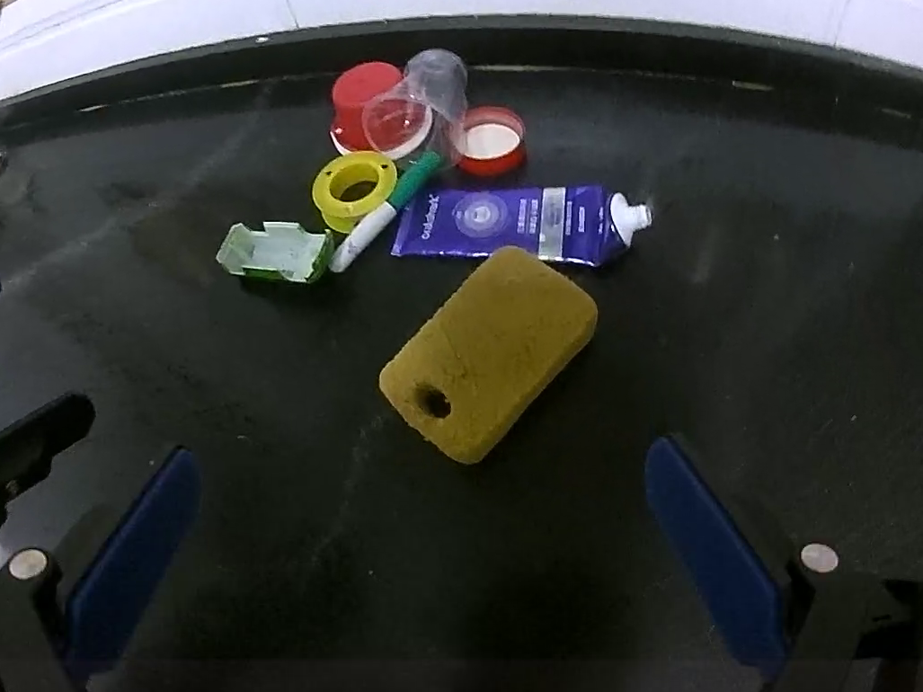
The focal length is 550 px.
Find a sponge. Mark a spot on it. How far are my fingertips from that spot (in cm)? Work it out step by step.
Where the fingertips would meet: at (431, 445), depth ~ 12.9 cm
Sponge: at (489, 353), depth ~ 26.1 cm
Ahead = object depth - fingertip depth = 26.1 - 12.9 = 13.2 cm
Right of the fingertips ~ 2.9 cm
Down from the fingertips ~ -0.8 cm
Distance = sqrt(ahead**2 + right**2 + down**2) = sqrt(13.2**2 + 2.9**2 + (-0.8)**2) = 13.5 cm
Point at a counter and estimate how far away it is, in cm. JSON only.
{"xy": [784, 288], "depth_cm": 27.6}
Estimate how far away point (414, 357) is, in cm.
27.0
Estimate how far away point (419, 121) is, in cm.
36.7
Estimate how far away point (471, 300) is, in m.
0.28
